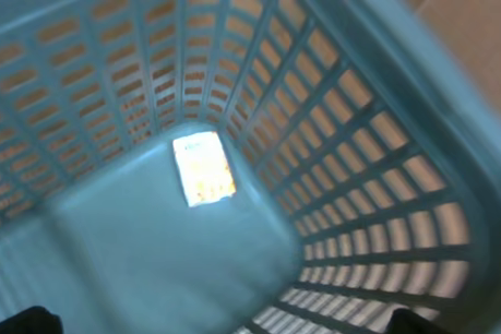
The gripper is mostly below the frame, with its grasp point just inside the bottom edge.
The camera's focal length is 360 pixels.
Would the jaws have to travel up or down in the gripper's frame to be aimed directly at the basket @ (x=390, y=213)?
down

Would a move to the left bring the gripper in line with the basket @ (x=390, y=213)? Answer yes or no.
no

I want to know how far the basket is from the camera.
about 25.5 cm

